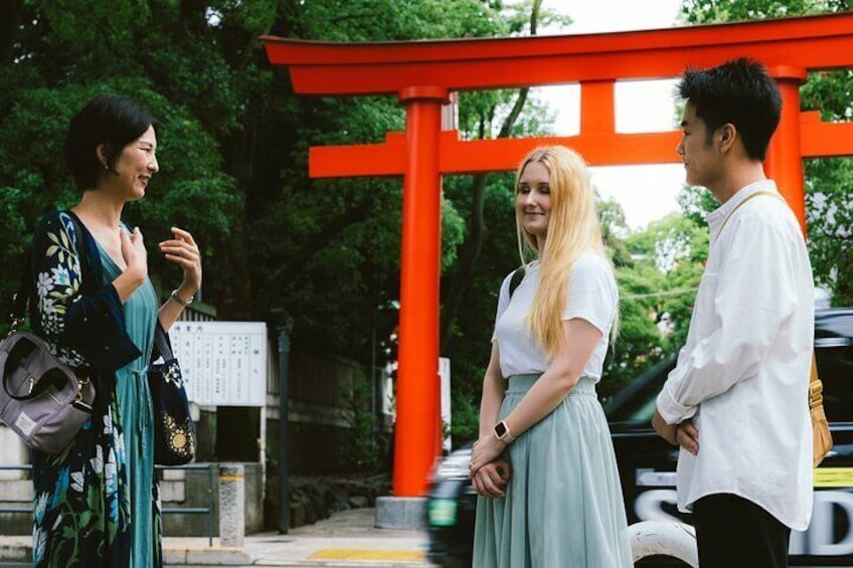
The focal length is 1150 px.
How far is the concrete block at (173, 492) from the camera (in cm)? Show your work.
Opposite edges: (159, 491), (185, 491)
Physical size ≈ 26.6 cm
Size in the image = 185 − 159 = 26 px
Depth = focal length × physical size / size in the image = 1150 × 26.6 / 26 = 1176.5 cm
